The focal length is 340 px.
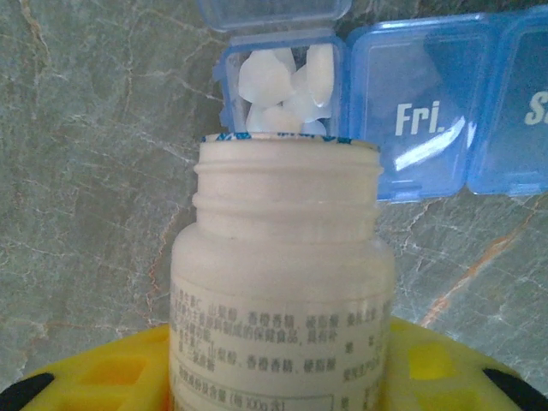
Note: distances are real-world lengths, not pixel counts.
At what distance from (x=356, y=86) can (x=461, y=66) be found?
0.068 ft

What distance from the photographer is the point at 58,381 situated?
0.06 meters

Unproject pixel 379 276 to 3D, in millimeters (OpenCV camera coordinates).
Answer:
(20, 13, 61)

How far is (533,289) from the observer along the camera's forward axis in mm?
127

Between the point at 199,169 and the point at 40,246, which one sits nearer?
the point at 199,169

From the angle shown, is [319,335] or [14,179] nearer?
[319,335]

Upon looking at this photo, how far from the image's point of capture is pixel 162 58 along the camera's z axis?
0.09 metres

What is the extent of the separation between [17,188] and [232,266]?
101mm

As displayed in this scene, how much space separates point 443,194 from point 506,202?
42mm

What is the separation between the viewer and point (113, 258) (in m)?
0.13

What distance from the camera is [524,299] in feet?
0.42

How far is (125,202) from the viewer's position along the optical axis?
0.12 metres

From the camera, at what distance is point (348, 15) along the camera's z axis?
0.08 meters

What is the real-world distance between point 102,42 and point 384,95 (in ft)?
0.24

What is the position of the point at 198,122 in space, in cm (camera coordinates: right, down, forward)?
(-2.1, -2.5, 10.0)

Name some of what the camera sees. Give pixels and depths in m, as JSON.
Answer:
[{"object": "white open-mouthed bottle", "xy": [287, 257], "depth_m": 0.056}, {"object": "translucent blue pill box", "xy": [428, 111], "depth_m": 0.073}]

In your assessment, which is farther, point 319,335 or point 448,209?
point 448,209

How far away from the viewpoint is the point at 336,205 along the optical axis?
0.194ft
